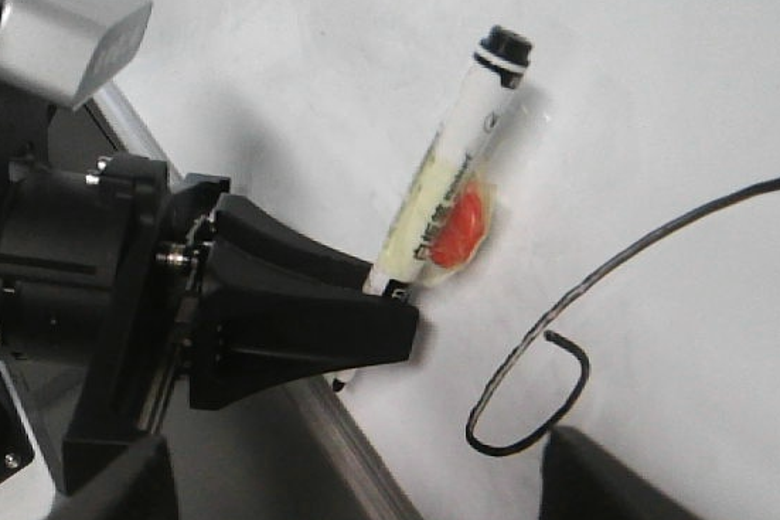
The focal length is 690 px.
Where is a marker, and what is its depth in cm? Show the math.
Position in the image: (491, 81)
Endpoints: (386, 296), (513, 33)
Apparent span = sqrt((513 - 386)^2 + (296 - 33)^2) = 292 px
Actual span: about 8.9 cm
Distance = focal length * actual span / apparent span = 690 * 8.9 / 292 = 21.0 cm
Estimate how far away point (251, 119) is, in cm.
33.3
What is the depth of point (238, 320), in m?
0.206
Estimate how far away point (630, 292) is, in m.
0.199
